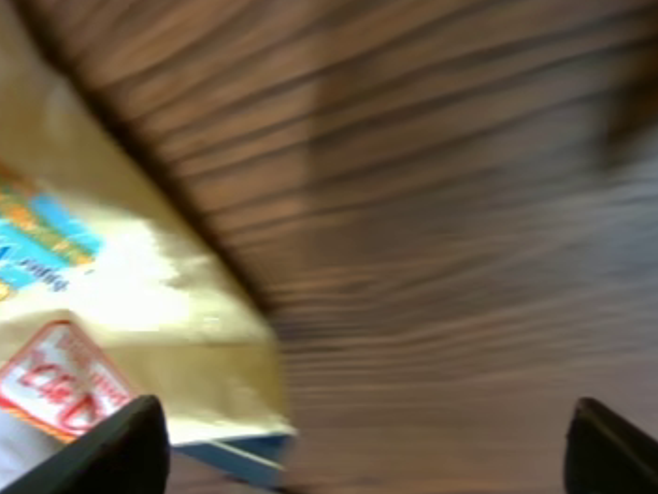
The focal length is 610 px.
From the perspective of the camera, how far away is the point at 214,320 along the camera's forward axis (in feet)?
0.53

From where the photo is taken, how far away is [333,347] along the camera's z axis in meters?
0.17

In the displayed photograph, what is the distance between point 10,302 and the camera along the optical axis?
6.42 inches

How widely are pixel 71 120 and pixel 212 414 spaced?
84 mm

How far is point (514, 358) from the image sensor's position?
0.469 feet

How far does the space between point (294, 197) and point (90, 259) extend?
0.06m

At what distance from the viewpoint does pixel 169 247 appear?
14.8 centimetres

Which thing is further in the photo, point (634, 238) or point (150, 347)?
point (150, 347)

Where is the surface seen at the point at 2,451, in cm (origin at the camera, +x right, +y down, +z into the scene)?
(-12.0, 7.5, 23.4)

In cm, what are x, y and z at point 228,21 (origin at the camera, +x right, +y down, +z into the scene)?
(-1.8, -4.0, 10.7)

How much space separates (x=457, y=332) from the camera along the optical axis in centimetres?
14.5

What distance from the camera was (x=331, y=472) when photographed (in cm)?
23.3

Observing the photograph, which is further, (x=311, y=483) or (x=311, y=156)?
(x=311, y=483)

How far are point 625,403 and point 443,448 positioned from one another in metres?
0.06

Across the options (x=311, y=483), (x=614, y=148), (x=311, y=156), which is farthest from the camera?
(x=311, y=483)

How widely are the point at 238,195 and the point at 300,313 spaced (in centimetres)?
4.1

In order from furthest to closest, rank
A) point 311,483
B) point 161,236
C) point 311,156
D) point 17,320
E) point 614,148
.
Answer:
1. point 311,483
2. point 17,320
3. point 161,236
4. point 311,156
5. point 614,148

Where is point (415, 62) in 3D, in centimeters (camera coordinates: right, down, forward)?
(1.5, -3.1, 9.8)

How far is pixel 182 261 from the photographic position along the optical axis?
0.15m

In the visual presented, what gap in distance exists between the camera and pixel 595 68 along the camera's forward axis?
8.7cm

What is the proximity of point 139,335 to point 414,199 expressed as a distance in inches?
3.44
